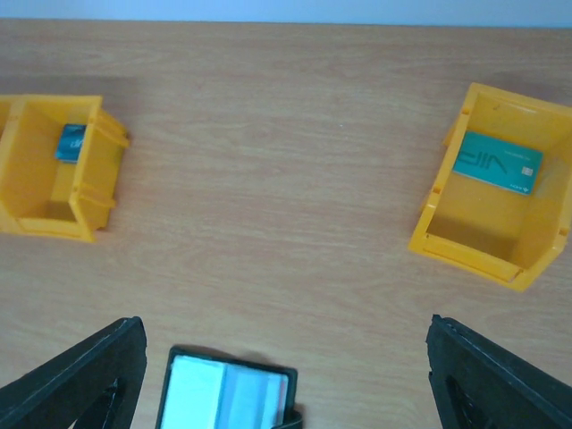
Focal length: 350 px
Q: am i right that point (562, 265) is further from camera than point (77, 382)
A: Yes
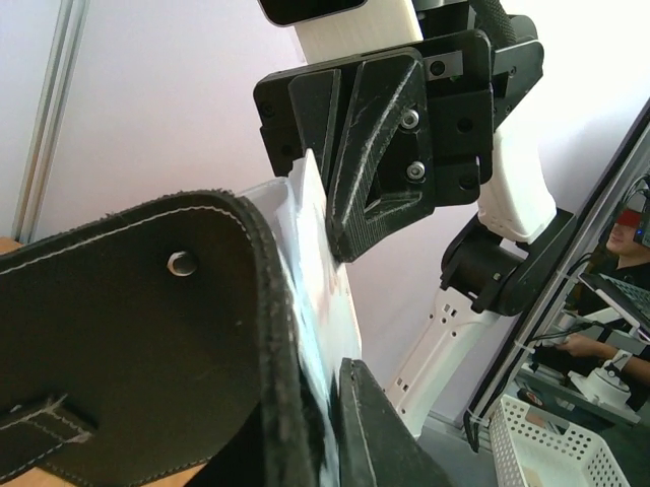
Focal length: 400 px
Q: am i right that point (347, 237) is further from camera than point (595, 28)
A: No
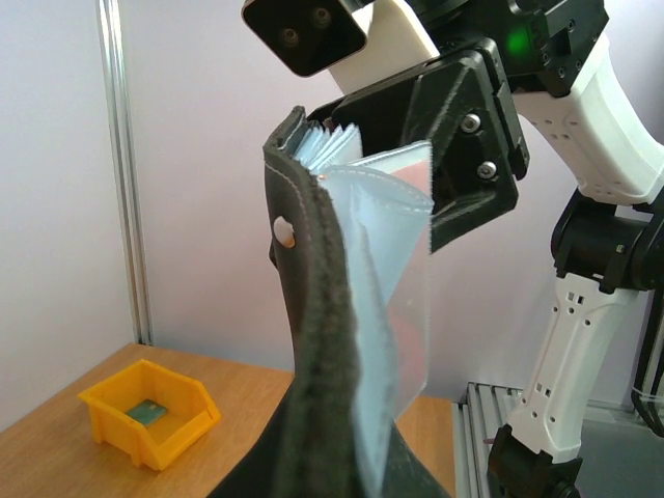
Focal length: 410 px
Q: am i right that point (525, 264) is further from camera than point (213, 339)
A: No
